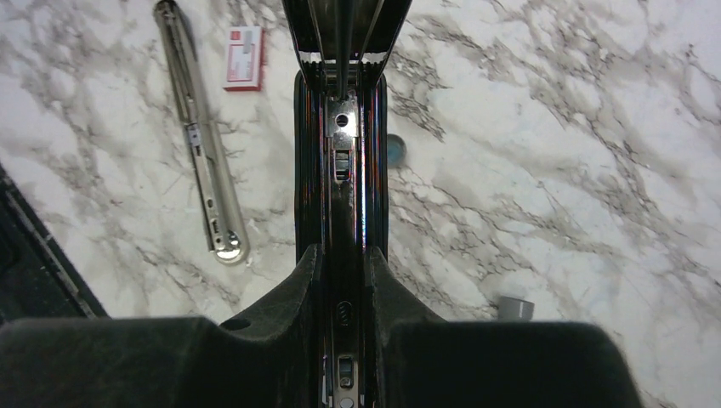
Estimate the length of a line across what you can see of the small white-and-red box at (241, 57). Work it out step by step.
Real size ≈ 3.9 cm
Opposite edges: (226, 57), (261, 59)
Size in the image = √((261 − 226)² + (59 − 57)²) = 35 px
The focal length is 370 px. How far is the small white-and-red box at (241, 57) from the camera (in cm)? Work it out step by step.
Distance from the camera = focal length × real size / size in the image = 370 × 3.9 / 35 = 41.2 cm
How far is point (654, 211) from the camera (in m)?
0.347
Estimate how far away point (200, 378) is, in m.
0.035
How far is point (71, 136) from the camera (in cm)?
40.7
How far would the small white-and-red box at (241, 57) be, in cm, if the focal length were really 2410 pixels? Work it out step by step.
Distance from the camera = focal length × real size / size in the image = 2410 × 3.9 / 35 = 268.5 cm
